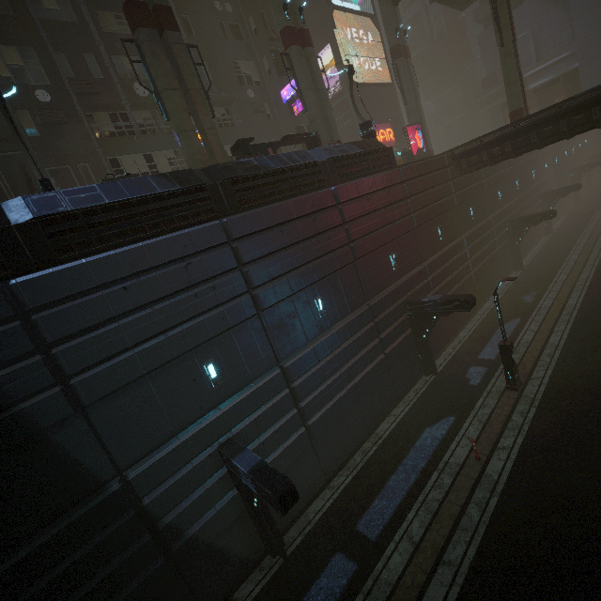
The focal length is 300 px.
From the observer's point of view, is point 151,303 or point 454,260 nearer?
point 151,303

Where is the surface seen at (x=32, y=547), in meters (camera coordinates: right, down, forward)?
(-6.47, 5.95, 7.25)

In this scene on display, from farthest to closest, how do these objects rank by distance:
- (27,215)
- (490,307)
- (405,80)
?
1. (405,80)
2. (490,307)
3. (27,215)

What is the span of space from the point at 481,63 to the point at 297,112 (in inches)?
1595

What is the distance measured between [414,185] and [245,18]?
2025 centimetres

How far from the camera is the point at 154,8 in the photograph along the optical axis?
13.7 m

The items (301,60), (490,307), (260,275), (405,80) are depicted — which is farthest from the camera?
(405,80)

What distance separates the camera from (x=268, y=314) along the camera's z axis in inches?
464

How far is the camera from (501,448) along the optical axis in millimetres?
11906

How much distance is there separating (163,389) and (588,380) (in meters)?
17.7

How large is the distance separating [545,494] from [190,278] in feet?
44.6

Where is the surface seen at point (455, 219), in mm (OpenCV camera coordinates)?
(11378, -5947, 22000)

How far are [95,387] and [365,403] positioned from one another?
11615 mm

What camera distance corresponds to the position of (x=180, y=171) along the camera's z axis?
35.6ft

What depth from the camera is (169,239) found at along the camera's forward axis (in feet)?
31.0

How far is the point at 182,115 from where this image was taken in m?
14.2

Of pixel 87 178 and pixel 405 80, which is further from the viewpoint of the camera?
pixel 405 80

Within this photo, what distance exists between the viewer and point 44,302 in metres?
7.54

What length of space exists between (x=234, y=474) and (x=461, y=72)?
208ft

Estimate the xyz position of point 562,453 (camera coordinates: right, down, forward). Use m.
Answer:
(9.49, 5.53, 10.90)

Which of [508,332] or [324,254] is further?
[508,332]

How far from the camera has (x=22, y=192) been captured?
1472 cm

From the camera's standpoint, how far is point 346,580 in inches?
375
